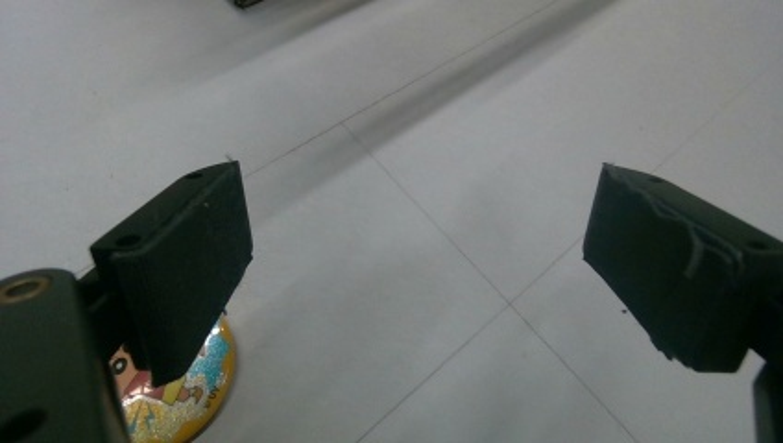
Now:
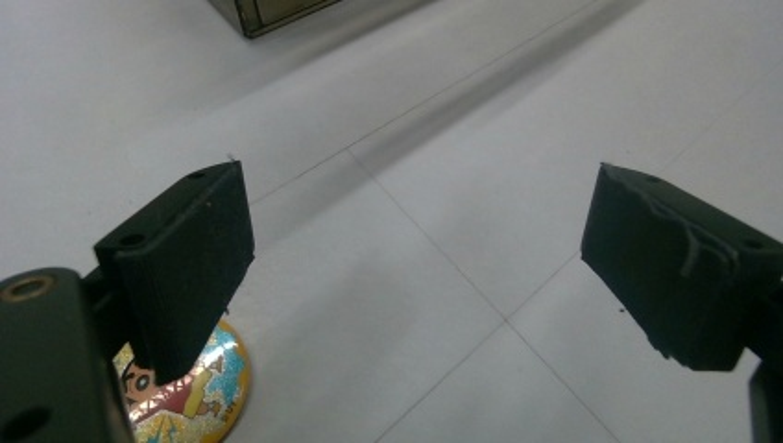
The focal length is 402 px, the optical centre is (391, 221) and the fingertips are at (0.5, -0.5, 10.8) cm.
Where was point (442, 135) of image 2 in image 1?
[444, 109]
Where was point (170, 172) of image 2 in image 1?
[155, 146]
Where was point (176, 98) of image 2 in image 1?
[162, 69]
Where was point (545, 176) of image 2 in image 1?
[552, 153]
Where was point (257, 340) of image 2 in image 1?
[243, 323]
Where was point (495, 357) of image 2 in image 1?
[498, 342]
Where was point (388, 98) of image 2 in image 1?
[387, 71]
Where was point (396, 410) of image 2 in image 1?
[391, 397]
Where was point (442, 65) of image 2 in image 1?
[444, 37]
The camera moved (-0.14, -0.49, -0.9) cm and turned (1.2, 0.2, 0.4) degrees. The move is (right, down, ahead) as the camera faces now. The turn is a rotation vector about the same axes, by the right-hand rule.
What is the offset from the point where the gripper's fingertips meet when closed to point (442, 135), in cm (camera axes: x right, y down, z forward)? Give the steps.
Match in image 1: (444, 109)
Lens distortion: small
Without the rotation = (444, 109) rotated by (-1.2, -0.2, -0.4) degrees = (442, 118)
Parallax in y = 118 - 135 = -17 px
Pixels from centre = 118 - 221 = -103 px
Depth = (focal length * move down - pixels from centre * move ahead) / parallax = (402 * (-0.49) - (-103) * (-0.9)) / (-17) = (-196.98 - 92.7) / (-17) = -289.68 / (-17) = 17.0 cm
Right of the camera = (x - centre x) * depth / focal length = (442 - 391) * 17.0 / 402 = 2.2 cm
Down from the camera = (y - centre y) * depth / focal length = (135 - 221) * 17.0 / 402 = -3.6 cm
Offset = (right, down, depth) - fingertips = (2.2, -3.6, 17.0) - (0.5, -0.5, 10.8) = (1.7, -3.1, 6.2) cm
Between the fingers? no
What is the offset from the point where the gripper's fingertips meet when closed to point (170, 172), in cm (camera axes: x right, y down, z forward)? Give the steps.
Match in image 1: (155, 146)
Lens distortion: small
Without the rotation = (155, 146) rotated by (-1.2, -0.2, -0.4) degrees = (153, 156)
Parallax in x = 153 - 170 = -17 px
Pixels from centre = 153 - 391 = -238 px
Depth = (focal length * move right - pixels from centre * move ahead) / parallax = (402 * (-0.14) - (-238) * (-0.9)) / (-17) = (-56.28 - 214.2) / (-17) = -270.48 / (-17) = 15.9 cm
Right of the camera = (x - centre x) * depth / focal length = (170 - 391) * 15.9 / 402 = -8.7 cm
Down from the camera = (y - centre y) * depth / focal length = (172 - 221) * 15.9 / 402 = -1.9 cm
Offset = (right, down, depth) - fingertips = (-8.7, -1.9, 15.9) - (0.5, -0.5, 10.8) = (-9.2, -1.4, 5.1) cm
Between the fingers? no
